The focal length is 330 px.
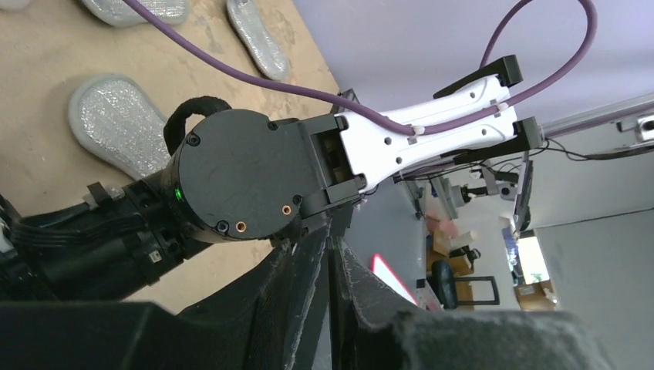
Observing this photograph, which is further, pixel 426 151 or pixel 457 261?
pixel 457 261

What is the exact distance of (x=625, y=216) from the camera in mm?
2240

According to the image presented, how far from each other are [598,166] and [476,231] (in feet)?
2.72

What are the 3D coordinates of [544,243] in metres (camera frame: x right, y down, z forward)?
(1.567, 0.408, 2.420)

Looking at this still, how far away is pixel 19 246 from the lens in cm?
13.2

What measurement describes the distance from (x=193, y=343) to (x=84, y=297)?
0.511 feet

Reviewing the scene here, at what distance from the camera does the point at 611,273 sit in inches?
83.92

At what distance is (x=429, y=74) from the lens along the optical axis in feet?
2.76

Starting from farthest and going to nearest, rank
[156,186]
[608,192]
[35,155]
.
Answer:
[608,192] > [35,155] > [156,186]

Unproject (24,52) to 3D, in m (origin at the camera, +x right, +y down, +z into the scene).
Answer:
(-0.246, -0.108, 0.262)

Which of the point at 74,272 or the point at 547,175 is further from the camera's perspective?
the point at 547,175

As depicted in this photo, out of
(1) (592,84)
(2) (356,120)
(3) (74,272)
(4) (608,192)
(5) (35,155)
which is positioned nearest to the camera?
(3) (74,272)

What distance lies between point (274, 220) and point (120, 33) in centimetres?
30.5

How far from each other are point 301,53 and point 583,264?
8.131ft

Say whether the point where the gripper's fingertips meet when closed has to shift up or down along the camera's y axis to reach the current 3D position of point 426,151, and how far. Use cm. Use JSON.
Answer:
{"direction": "up", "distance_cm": 5.2}

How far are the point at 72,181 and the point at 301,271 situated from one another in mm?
318

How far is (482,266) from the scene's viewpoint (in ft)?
7.44

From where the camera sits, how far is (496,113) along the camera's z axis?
0.28m

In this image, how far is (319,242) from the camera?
566mm

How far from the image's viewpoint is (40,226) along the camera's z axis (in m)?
0.15

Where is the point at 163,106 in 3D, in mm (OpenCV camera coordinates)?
(-187, -90, 363)

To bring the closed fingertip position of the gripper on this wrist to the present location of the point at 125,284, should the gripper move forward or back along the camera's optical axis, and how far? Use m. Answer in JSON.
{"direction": "forward", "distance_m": 0.020}

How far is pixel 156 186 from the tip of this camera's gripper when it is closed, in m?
0.10

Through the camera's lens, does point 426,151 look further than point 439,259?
No

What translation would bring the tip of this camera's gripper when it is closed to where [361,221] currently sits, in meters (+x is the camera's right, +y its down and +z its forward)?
(0.071, 0.049, 0.576)

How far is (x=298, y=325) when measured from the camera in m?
0.46

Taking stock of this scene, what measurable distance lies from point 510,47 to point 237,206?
806mm
